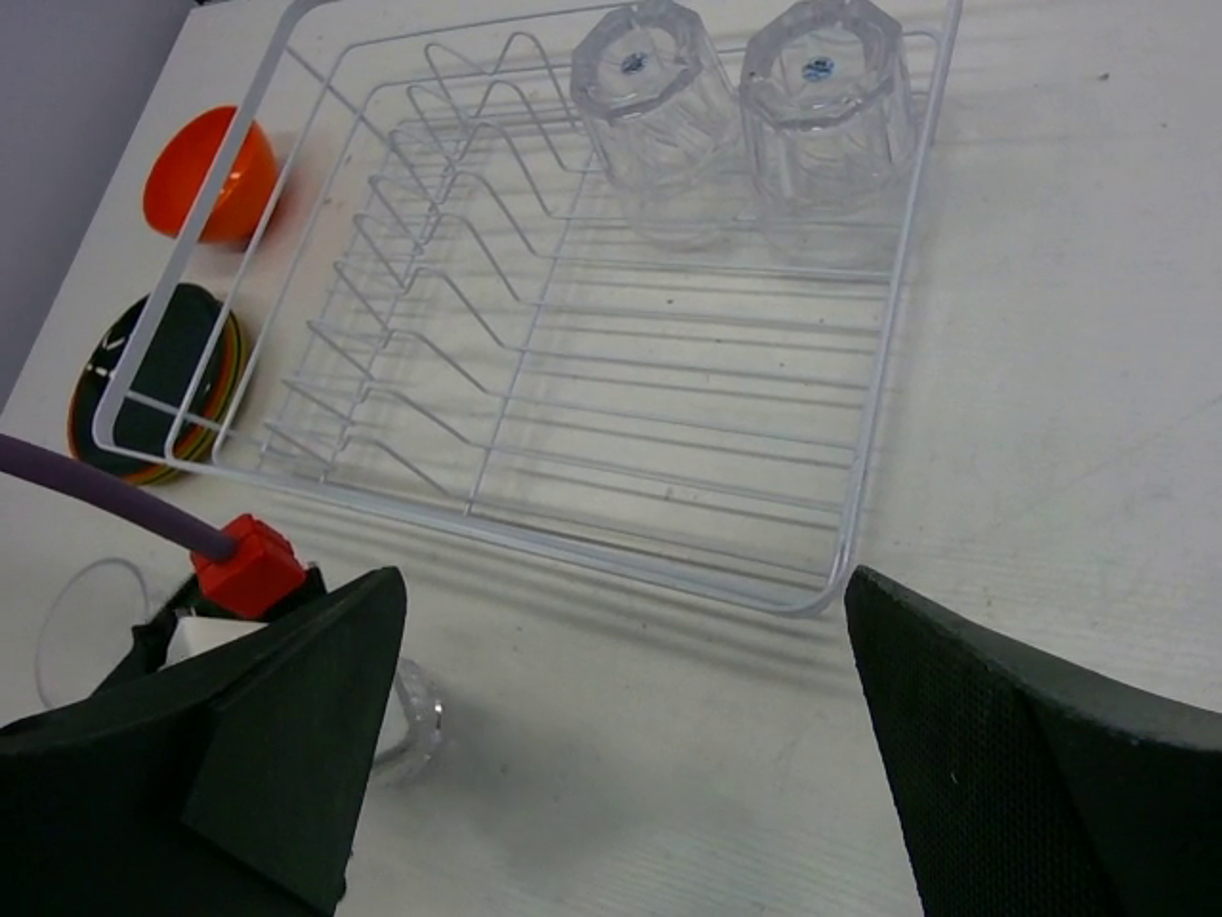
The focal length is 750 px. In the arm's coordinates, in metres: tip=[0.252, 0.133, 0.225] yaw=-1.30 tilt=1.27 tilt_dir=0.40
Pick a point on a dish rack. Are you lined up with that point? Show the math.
Dish rack: pixel (485, 363)
Going straight down, the gripper lands at: (809, 668)
Gap right in the picture ≈ -0.178 m
Gap up in the picture ≈ 0.188 m
Picture right, in the arm's axes = (cos(yaw), sin(yaw)) = (cos(-1.30), sin(-1.30)) = (0.267, -0.964)
Picture up, in the arm's axes = (-sin(yaw), cos(yaw)) = (0.964, 0.267)
Move = gap right × picture right + gap up × picture up = -0.178 × (0.267, -0.964) + 0.188 × (0.964, 0.267) = (0.134, 0.222) m
Target = tip + move = (0.252, 0.133) + (0.134, 0.222) = (0.386, 0.355) m
Length of the move = √(0.134² + 0.222²) = 0.259 m
Lined up (within 0.02 m)? 0.259 ≥ 0.02, so no
